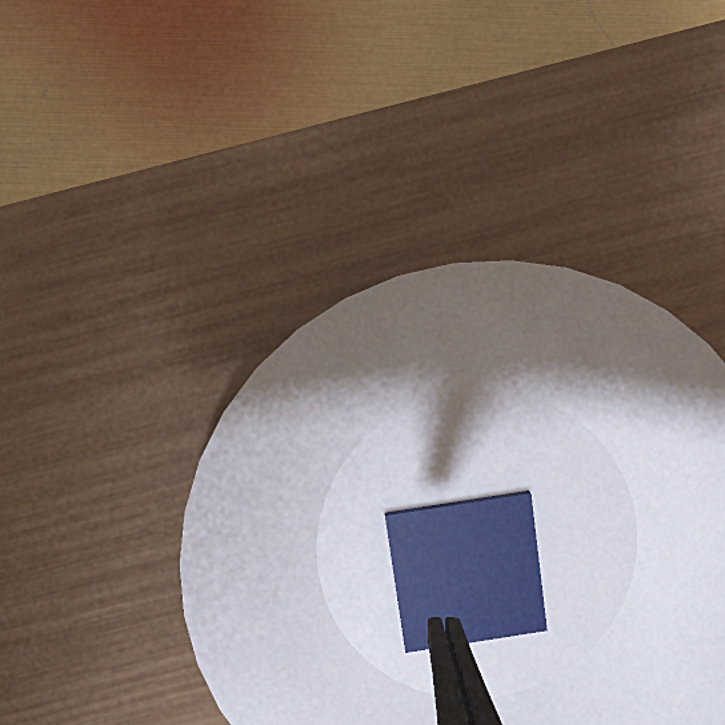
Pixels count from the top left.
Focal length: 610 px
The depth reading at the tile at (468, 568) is 228 mm.
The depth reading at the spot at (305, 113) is 216 mm.
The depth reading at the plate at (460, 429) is 226 mm.
